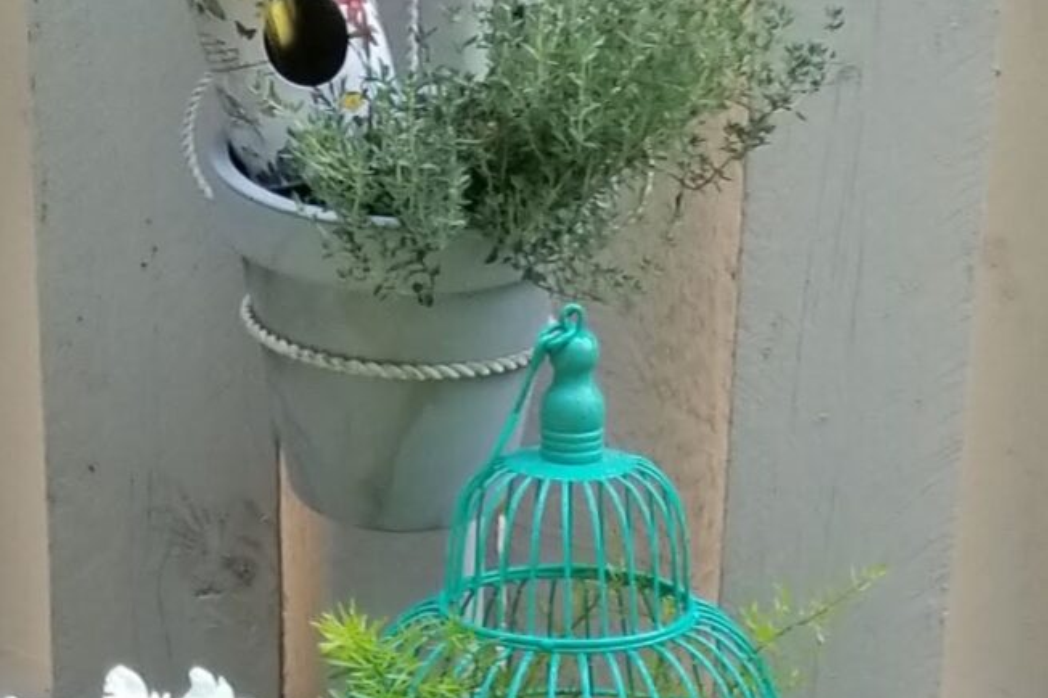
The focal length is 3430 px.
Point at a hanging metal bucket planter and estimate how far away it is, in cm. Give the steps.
Location: (372, 359)
Edges: (201, 147), (468, 478)
Apparent size = √((468 − 201)² + (478 − 147)²) = 425 px
Physical size ≈ 23.6 cm
Distance from the camera = focal length × physical size / apparent size = 3430 × 23.6 / 425 = 190.5 cm
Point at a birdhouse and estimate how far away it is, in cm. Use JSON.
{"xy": [278, 0], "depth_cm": 181.3}
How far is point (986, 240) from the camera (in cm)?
209.7
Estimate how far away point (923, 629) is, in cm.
210.3
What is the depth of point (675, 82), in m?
1.76
